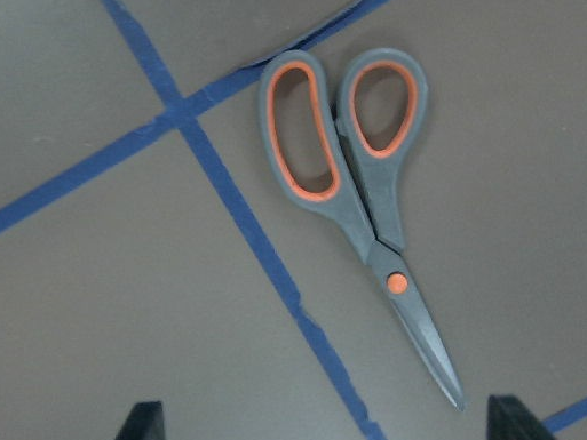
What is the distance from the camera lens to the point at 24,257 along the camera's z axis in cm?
26.0

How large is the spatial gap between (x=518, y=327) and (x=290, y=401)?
12.5 centimetres

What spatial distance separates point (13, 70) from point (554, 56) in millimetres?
251

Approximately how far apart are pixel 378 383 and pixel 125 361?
0.132 metres

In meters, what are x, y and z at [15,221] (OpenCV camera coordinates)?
(-0.136, 0.001, 0.257)

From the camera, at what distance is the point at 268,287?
268mm

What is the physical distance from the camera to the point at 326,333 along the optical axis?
0.273 meters

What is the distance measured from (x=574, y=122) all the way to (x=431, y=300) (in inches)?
4.30

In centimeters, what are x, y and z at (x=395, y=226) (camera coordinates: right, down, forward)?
(4.9, 0.3, 25.5)

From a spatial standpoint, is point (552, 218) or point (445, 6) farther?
point (552, 218)

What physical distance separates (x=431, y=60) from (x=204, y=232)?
13.6cm

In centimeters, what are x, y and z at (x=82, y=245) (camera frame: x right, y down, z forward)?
(-10.4, 1.2, 26.0)

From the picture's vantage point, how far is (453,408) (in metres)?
0.283

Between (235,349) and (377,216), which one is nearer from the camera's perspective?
(377,216)

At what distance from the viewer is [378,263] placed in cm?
26.2

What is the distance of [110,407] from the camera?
10.94 inches

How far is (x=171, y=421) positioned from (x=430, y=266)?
0.518ft

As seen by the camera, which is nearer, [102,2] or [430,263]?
[102,2]

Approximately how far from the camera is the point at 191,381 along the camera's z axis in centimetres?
27.6

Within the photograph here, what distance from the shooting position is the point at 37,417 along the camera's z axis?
0.278 meters

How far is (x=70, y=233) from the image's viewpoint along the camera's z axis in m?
0.259
